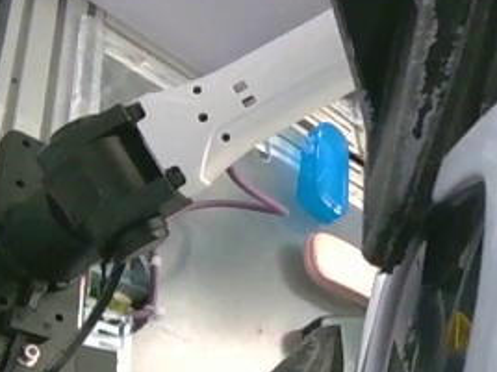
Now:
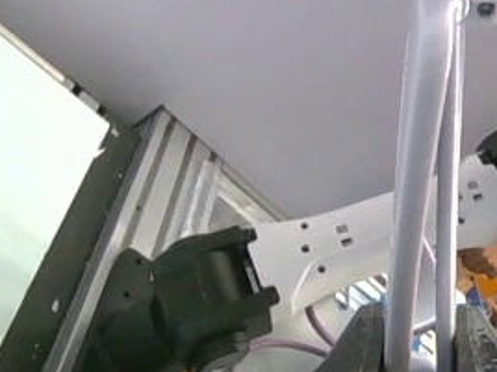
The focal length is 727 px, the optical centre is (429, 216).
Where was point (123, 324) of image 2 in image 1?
[22, 220]
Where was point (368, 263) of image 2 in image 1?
[280, 119]
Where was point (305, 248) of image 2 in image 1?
[202, 117]
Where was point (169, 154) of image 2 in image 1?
[39, 12]
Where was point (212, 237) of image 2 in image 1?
[97, 120]
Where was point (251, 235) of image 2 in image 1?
[138, 113]
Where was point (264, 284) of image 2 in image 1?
[165, 165]
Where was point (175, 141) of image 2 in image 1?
out of view
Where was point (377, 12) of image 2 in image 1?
out of view
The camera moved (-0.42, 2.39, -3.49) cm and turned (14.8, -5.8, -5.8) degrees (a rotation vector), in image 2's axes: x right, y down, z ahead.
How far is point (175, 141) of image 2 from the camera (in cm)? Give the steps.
In image 1: out of view, so can't triangulate
Estimated depth ≈ 76.2 cm
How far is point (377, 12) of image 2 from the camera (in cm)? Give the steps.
In image 1: out of view, so can't triangulate
Estimated depth ≈ 72.5 cm
